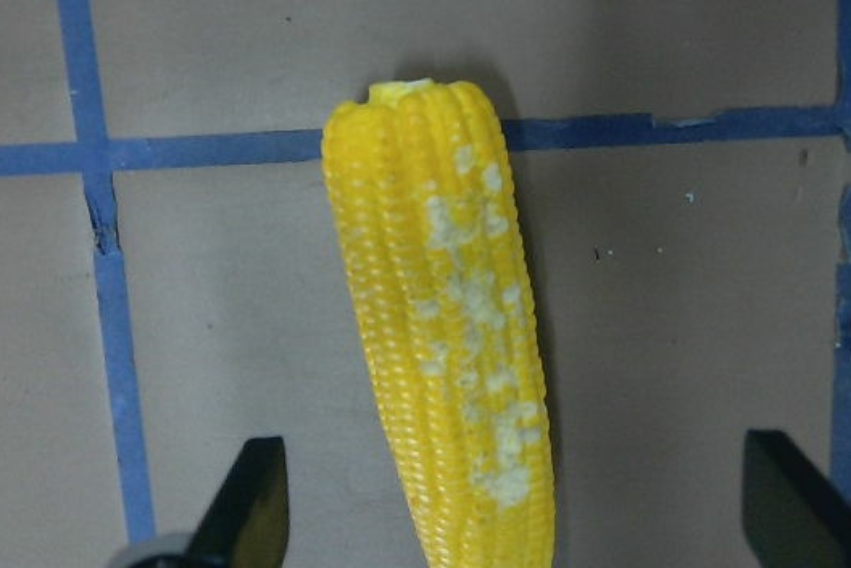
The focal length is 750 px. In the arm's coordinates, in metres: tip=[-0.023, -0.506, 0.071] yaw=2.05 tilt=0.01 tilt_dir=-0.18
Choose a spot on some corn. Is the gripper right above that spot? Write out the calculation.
Corn: at (419, 184)
Going straight down, the gripper lands at: (499, 379)
Error right in the picture ≈ -0.021 m
Error up in the picture ≈ 0.054 m
Picture right, in the arm's axes = (cos(yaw), sin(yaw)) = (cos(2.05), sin(2.05)) = (-0.461, 0.887)
Picture up, in the arm's axes = (-sin(yaw), cos(yaw)) = (-0.887, -0.461)
Move = error right * picture right + error up * picture up = -0.021 * (-0.461, 0.887) + 0.054 * (-0.887, -0.461) = (-0.038, -0.044) m
Target = tip + move = (-0.023, -0.506) + (-0.038, -0.044) = (-0.061, -0.550) m
Distance to move = sqrt((-0.038)^2 + (-0.044)^2) = 0.058 m
Lined up (within 0.02 m)? 0.058 >= 0.02, so no
